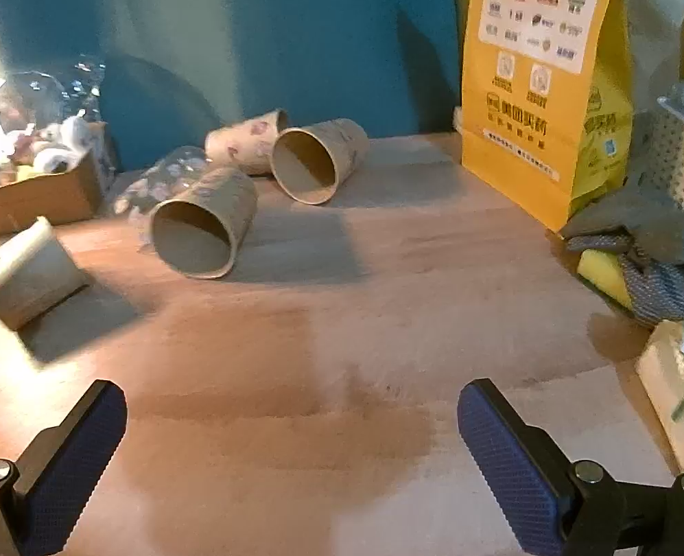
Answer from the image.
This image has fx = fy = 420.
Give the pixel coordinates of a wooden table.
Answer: column 366, row 333
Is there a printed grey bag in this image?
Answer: no
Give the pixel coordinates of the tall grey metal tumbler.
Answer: not in this picture
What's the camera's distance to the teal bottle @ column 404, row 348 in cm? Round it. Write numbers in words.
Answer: no teal bottle in this image
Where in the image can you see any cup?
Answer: column 201, row 230
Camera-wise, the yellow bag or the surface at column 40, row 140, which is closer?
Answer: the yellow bag
